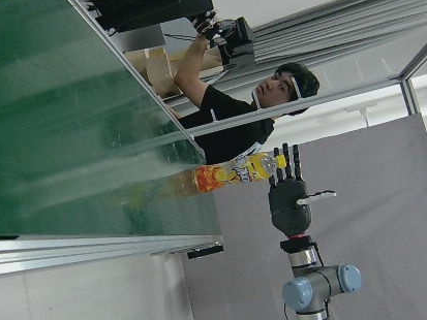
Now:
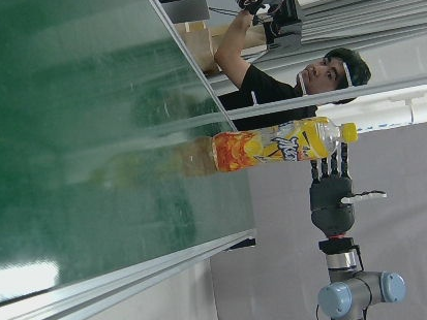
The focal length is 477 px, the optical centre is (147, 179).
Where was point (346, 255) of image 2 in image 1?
[307, 252]
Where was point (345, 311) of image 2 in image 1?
[307, 303]
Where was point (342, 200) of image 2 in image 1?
[298, 202]
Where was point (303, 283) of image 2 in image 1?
[272, 285]
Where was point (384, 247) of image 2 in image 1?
[343, 244]
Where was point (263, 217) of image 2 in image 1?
[230, 226]
